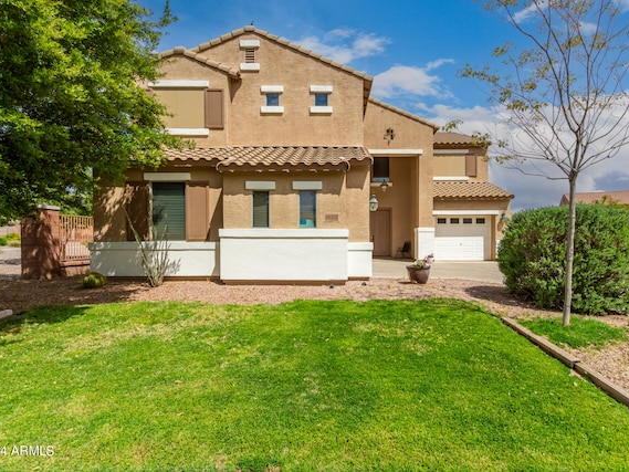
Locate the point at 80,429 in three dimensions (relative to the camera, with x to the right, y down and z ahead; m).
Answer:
(-2.38, 1.98, 3.45)

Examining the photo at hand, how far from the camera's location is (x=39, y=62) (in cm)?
563

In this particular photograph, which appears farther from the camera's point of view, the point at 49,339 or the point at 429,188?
the point at 429,188

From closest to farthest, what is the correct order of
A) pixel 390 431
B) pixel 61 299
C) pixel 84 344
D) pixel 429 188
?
pixel 390 431
pixel 84 344
pixel 61 299
pixel 429 188

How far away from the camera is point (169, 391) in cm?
412

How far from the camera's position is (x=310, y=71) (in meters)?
12.7

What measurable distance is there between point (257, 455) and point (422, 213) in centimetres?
1525

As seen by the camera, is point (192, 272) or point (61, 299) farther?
point (192, 272)

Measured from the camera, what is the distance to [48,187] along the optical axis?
24.1 feet

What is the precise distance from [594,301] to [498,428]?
517cm

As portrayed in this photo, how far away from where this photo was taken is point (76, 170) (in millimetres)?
7291

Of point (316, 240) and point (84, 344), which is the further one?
point (316, 240)

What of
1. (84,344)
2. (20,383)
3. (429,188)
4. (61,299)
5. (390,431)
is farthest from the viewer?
(429,188)

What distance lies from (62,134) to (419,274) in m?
9.19

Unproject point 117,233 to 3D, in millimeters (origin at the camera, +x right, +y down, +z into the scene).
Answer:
(-6567, -77, 11259)

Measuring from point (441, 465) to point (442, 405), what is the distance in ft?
2.97

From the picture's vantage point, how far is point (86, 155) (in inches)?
274

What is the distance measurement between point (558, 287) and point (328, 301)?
5107mm

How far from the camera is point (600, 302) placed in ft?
21.3

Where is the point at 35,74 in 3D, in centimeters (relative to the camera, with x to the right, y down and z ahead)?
(-436, -254, 534)

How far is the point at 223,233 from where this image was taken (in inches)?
411

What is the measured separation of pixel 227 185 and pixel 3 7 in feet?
19.4

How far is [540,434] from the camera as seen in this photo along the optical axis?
3.16m
